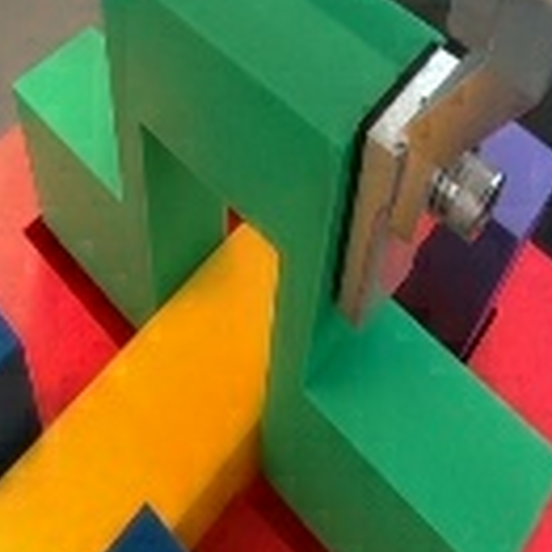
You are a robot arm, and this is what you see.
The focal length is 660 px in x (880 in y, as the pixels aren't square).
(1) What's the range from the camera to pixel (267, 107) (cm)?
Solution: 11.2 cm
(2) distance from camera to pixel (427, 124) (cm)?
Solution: 10.2 cm
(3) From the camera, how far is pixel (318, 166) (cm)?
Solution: 11.0 cm
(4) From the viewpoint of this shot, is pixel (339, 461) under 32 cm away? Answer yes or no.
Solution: yes
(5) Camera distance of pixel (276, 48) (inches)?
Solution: 4.5 in
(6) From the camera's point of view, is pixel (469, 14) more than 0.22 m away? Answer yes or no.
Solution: no
